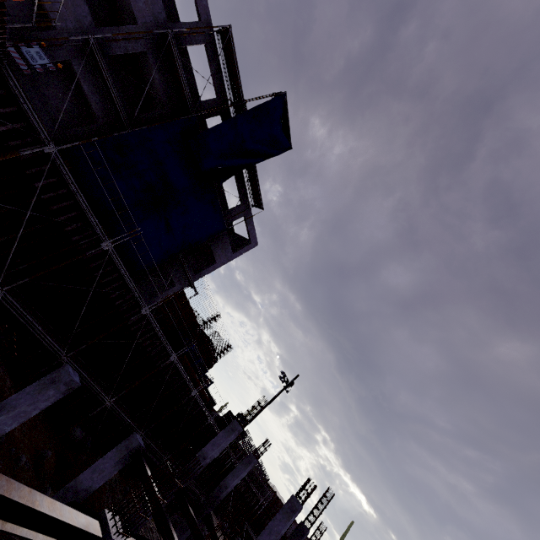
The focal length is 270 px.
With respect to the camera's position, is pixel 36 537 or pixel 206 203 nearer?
pixel 36 537

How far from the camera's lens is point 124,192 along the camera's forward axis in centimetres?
1572

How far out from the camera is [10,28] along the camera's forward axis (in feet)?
37.1

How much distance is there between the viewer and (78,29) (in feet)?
43.8

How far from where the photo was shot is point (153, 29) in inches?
602

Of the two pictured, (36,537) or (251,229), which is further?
(251,229)

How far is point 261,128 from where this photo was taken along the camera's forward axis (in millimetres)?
19750

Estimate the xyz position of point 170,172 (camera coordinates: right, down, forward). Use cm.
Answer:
(-628, -612, 1697)

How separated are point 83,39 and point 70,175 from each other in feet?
29.8

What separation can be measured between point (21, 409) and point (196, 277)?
15723mm

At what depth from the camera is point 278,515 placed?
41.4ft

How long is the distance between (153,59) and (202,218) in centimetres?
959

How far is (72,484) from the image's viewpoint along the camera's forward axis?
10477 mm

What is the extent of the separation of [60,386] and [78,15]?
16979mm

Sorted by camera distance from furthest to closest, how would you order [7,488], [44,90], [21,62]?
[44,90]
[21,62]
[7,488]

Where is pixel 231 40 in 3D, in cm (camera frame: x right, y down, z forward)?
(-236, -1413, 1659)

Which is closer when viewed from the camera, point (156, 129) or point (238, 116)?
point (156, 129)

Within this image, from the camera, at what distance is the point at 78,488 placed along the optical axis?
10.3 metres

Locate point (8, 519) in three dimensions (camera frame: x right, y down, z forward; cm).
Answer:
(-384, 365, 396)

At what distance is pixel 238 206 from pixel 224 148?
5.68 metres

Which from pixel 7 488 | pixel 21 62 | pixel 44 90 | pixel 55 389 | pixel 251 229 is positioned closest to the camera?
pixel 7 488

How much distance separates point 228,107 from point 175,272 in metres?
13.1

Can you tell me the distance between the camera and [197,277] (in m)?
23.3
